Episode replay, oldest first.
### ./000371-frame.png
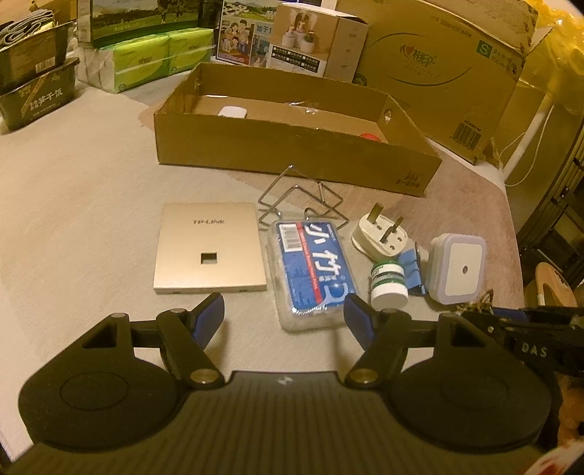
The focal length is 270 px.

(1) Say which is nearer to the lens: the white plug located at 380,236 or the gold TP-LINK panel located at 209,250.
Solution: the gold TP-LINK panel
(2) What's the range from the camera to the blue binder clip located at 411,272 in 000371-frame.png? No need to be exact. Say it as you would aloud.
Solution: twenty-three centimetres
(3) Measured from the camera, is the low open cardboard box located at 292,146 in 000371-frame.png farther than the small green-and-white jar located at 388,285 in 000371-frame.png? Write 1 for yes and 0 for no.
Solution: 1
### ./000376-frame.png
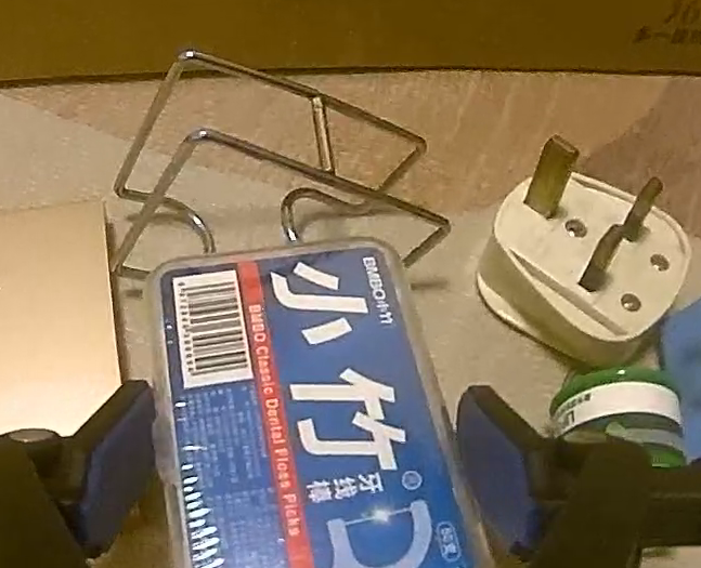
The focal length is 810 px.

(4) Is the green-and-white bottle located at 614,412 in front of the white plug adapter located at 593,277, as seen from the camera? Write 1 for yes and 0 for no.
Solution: 1
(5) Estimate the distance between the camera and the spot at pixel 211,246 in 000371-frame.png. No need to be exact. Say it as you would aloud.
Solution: twenty-one centimetres
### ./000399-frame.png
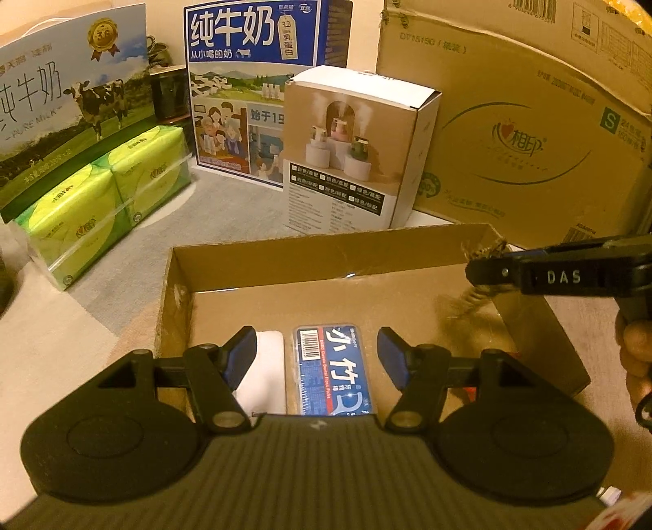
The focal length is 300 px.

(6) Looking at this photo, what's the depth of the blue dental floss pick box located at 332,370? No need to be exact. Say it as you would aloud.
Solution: twenty-one centimetres
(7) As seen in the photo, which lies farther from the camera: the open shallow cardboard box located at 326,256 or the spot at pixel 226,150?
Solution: the spot at pixel 226,150
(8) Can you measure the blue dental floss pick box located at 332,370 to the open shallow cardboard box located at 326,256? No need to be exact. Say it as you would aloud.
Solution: twelve centimetres
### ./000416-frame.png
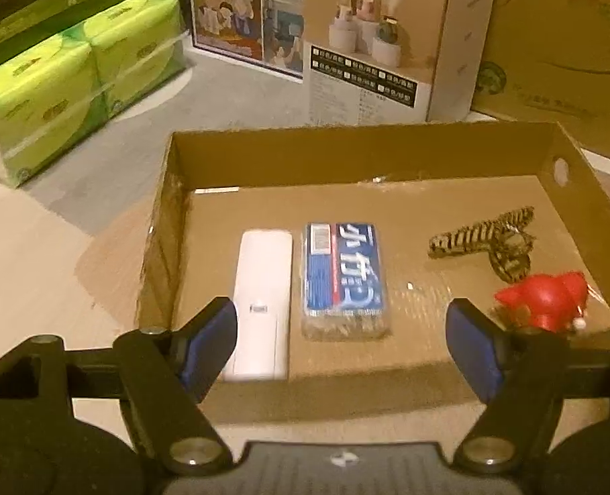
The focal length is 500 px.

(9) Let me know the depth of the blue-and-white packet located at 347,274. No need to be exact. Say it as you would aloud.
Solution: thirty-three centimetres
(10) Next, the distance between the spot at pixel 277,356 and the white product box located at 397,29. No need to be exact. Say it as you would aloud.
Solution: twenty-six centimetres
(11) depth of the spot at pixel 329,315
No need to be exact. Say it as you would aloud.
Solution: thirty-one centimetres
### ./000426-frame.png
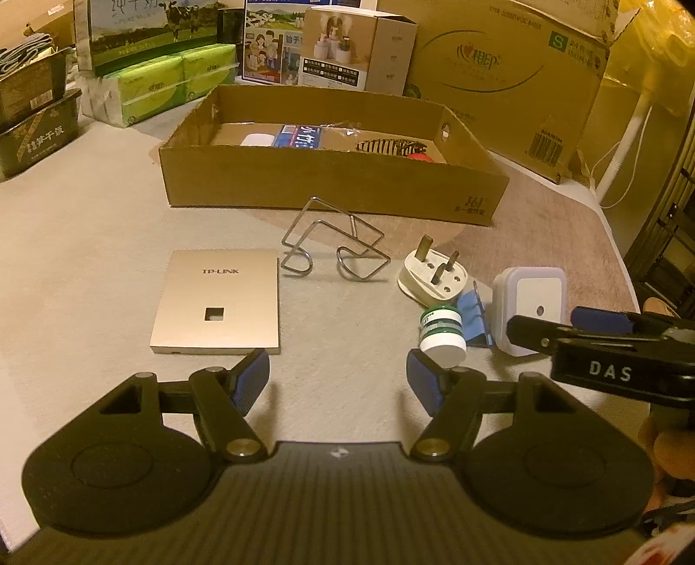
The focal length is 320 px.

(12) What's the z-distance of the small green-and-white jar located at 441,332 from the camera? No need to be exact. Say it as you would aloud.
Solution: nineteen centimetres
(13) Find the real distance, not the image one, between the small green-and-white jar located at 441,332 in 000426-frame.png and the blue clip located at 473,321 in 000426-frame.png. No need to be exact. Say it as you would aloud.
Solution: four centimetres
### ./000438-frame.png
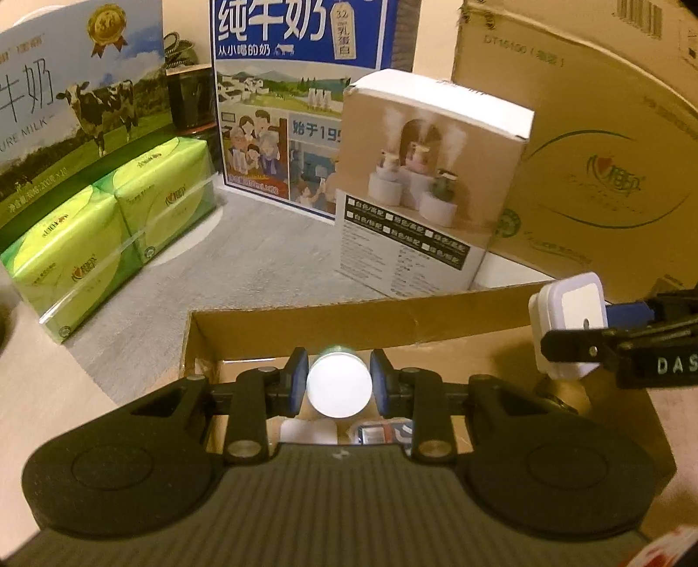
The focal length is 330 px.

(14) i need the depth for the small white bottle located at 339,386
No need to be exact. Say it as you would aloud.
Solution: thirteen centimetres
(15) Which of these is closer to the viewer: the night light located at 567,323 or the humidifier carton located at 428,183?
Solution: the night light
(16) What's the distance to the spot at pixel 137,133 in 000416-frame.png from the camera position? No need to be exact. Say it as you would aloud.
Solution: forty-eight centimetres
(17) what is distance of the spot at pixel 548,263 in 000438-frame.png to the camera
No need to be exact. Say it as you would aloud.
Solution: thirty-four centimetres
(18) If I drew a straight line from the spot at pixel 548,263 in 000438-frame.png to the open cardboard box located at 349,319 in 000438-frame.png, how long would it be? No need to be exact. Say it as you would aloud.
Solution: twenty-eight centimetres
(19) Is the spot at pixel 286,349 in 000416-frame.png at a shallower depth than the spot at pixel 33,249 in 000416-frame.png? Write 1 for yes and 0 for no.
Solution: 1
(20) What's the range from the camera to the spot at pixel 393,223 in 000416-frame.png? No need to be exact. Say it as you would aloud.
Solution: forty centimetres
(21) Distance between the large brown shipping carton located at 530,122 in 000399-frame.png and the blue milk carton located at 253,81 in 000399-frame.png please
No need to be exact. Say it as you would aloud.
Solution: thirty-five centimetres
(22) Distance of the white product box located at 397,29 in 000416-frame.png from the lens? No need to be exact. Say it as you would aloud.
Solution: thirty-six centimetres
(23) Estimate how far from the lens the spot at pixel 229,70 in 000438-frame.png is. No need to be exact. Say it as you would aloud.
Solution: thirty-one centimetres
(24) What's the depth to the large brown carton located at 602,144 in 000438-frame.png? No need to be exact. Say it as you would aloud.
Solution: twenty-two centimetres
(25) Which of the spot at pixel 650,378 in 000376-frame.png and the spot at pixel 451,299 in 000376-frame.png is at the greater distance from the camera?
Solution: the spot at pixel 451,299 in 000376-frame.png
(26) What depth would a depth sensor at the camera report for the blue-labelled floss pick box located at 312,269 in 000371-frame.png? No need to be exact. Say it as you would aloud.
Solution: nineteen centimetres
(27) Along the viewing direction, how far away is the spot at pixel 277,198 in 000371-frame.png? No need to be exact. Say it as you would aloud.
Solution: twenty-eight centimetres
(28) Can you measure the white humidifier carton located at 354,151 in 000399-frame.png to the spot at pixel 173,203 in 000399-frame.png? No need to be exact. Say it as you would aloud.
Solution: twenty-eight centimetres
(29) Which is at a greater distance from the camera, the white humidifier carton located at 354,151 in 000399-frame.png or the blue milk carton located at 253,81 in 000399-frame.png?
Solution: the blue milk carton
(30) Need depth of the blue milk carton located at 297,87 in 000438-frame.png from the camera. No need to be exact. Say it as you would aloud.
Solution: twenty-nine centimetres
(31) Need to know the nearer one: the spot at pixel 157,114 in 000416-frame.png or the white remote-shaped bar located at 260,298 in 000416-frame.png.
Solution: the white remote-shaped bar located at 260,298 in 000416-frame.png
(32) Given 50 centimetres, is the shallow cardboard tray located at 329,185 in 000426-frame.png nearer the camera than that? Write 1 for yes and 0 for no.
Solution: 1
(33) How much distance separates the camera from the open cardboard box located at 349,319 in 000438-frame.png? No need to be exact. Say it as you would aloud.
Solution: twenty-three centimetres
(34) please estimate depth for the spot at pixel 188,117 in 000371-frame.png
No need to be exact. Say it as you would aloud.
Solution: twenty-four centimetres
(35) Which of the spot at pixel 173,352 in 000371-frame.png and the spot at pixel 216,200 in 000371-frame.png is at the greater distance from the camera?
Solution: the spot at pixel 216,200 in 000371-frame.png
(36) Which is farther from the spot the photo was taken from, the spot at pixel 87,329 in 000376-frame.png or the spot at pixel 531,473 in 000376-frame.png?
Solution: the spot at pixel 87,329 in 000376-frame.png
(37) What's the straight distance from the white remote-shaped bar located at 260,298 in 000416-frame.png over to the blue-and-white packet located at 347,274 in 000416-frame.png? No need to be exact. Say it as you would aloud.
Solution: six centimetres
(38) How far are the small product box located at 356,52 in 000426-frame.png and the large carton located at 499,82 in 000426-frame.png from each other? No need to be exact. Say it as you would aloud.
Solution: twenty-four centimetres
